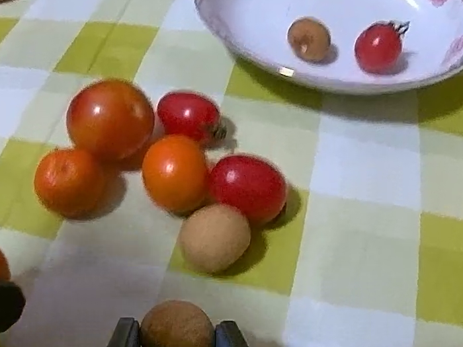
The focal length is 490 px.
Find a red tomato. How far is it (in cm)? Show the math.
Location: (249, 184)
Opposite edges: (215, 164), (283, 207)
Apparent size = √((283 − 215)² + (207 − 164)²) = 80 px
Real size ≈ 3.5 cm
Distance = focal length × real size ÷ apparent size = 490 × 3.5 ÷ 80 = 21.4 cm
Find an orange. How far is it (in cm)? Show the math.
Location: (69, 178)
Opposite edges: (34, 183), (107, 183)
Apparent size = 107 − 34 = 73 px
Real size ≈ 3.5 cm
Distance = focal length × real size ÷ apparent size = 490 × 3.5 ÷ 73 = 23.5 cm
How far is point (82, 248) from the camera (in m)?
0.227
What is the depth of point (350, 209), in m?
0.226
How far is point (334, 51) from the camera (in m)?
0.277
